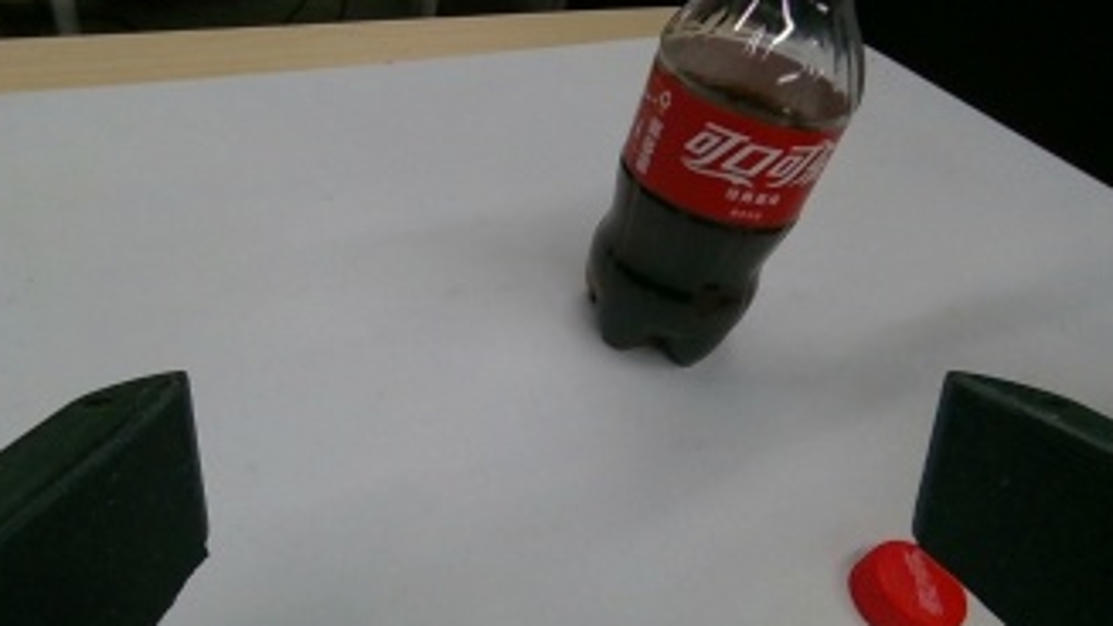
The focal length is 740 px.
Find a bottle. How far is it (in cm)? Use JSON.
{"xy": [753, 83], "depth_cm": 19.8}
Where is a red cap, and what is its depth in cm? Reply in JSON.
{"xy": [910, 597], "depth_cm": 20.7}
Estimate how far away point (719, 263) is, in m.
0.235
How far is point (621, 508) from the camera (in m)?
0.224
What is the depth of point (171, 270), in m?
0.255
